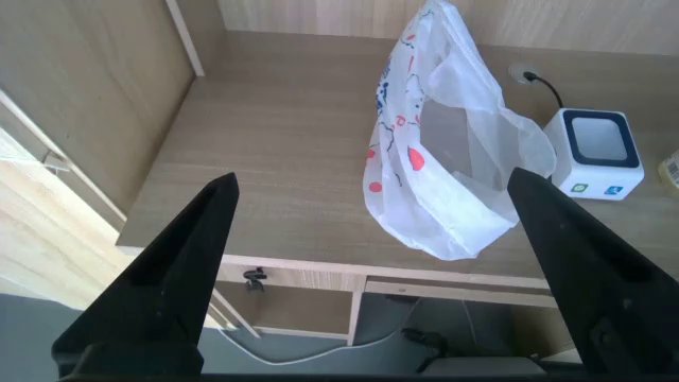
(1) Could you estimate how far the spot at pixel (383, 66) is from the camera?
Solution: The camera sees the spot at pixel (383, 66) at a depth of 60.3 cm.
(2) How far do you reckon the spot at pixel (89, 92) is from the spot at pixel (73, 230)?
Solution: The spot at pixel (89, 92) and the spot at pixel (73, 230) are 21.9 cm apart.
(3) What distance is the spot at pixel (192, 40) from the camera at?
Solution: The range from the camera to the spot at pixel (192, 40) is 52.9 cm.
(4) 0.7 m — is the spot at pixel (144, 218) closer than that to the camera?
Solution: yes
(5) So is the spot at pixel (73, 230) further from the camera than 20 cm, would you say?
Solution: yes
